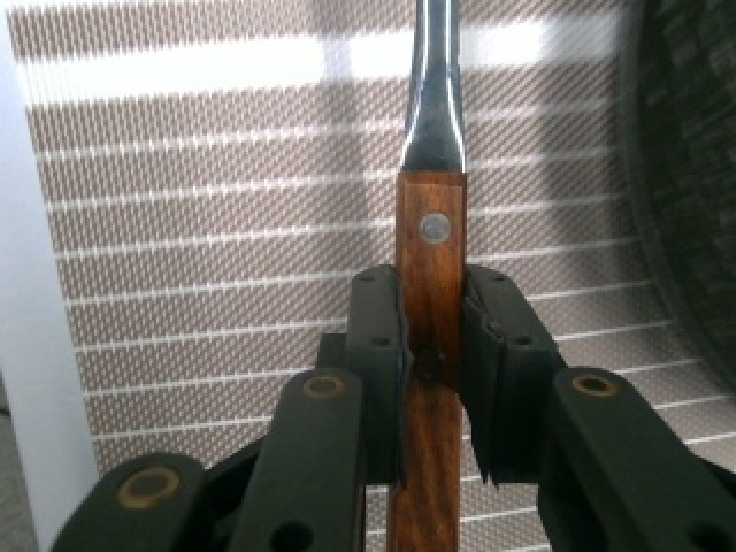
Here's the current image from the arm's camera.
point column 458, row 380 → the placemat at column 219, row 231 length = 77 mm
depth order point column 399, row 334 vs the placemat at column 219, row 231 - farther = the placemat at column 219, row 231
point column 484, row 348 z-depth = 80 mm
